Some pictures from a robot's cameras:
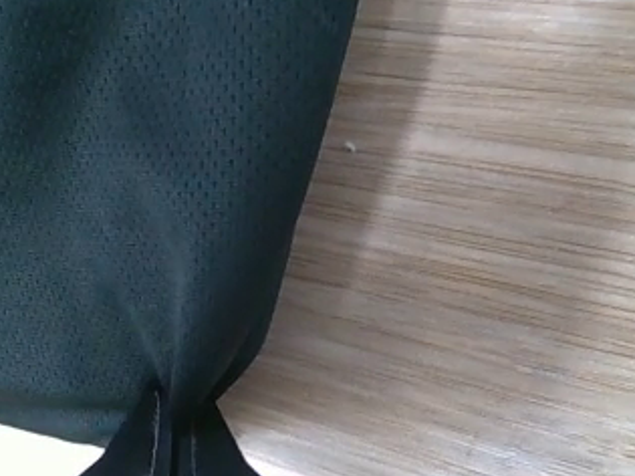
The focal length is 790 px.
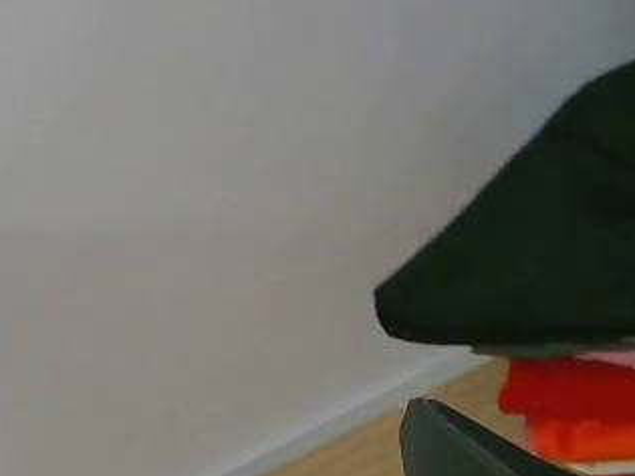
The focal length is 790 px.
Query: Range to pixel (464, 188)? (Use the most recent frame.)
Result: Looks like 66.0 cm.
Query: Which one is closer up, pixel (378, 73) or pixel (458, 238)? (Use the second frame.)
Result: I'd say pixel (458, 238).
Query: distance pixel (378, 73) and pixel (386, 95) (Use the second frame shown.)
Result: It's about 1.9 cm.
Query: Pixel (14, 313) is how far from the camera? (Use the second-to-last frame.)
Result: It's roughly 14.1 cm from the lens.
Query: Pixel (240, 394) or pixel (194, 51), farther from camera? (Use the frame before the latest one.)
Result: Probably pixel (240, 394).
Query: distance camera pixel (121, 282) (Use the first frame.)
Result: About 13.2 cm.
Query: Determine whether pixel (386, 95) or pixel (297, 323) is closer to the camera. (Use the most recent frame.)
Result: That's pixel (386, 95).
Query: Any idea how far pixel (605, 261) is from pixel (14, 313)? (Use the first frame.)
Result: Best guess: 9.9 cm.
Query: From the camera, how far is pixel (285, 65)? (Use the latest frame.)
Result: I'd say 59.3 cm.
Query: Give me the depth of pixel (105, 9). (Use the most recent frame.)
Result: It's about 55.7 cm away.
